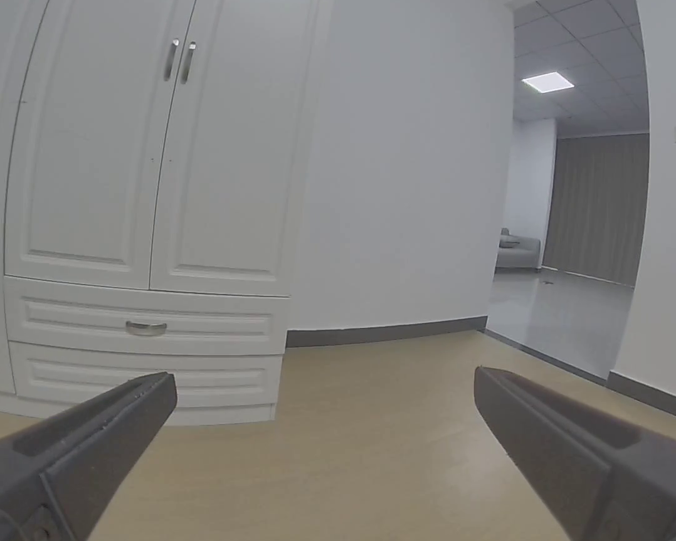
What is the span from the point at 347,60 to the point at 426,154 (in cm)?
67.3

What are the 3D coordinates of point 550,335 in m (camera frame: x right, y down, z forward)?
(1.584, 0.527, 2.223)

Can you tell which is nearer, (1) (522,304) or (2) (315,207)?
(2) (315,207)

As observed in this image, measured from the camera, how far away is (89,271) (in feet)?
2.279

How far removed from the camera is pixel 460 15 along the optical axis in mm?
1598

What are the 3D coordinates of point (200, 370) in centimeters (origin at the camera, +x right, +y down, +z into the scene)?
(-39.2, 30.0, 89.2)

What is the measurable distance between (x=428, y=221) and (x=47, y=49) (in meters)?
1.842

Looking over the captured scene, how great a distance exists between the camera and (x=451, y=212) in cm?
189.6

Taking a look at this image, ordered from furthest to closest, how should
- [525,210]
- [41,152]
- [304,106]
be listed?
[525,210]
[304,106]
[41,152]

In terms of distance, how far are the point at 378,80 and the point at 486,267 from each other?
56.40 inches

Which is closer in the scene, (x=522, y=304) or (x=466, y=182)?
(x=466, y=182)

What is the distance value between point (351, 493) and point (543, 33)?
168.82 inches

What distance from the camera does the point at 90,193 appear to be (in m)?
0.655

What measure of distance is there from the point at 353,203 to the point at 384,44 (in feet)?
2.833

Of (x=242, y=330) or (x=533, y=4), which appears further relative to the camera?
(x=533, y=4)

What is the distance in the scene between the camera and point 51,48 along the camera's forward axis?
501 millimetres

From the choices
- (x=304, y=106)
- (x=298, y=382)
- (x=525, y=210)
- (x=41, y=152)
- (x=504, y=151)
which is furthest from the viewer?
(x=525, y=210)

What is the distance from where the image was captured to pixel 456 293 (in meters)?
2.081

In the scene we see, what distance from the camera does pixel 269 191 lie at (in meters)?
0.856

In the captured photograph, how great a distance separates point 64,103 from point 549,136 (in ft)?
19.888

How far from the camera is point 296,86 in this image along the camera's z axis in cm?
81.1

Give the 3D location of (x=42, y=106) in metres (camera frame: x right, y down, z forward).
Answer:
(-0.725, -0.368, 0.538)

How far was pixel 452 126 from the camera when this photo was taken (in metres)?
1.752
